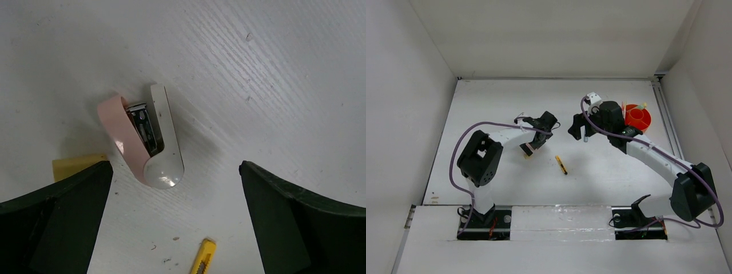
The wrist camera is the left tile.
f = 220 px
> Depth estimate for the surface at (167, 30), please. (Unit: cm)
roughly 13.6 centimetres
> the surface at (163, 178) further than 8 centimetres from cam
yes
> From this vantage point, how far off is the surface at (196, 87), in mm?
roughly 152 millimetres
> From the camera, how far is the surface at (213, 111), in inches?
roughly 6.3 inches
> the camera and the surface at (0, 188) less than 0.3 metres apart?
yes
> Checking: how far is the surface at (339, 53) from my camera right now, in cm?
roughly 15.7 centimetres
